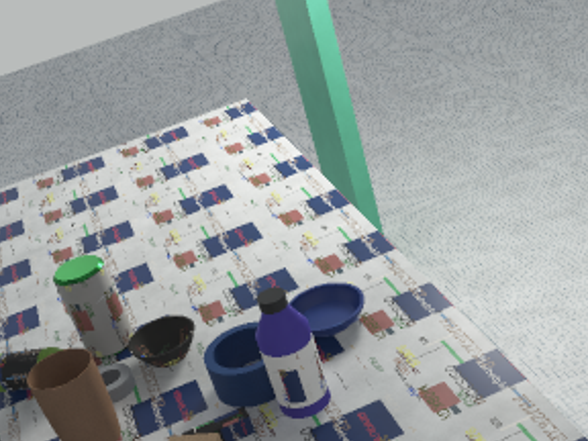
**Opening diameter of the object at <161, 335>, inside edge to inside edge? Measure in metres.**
0.080

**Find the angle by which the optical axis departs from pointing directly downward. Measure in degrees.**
63

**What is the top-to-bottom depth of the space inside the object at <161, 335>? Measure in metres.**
0.029

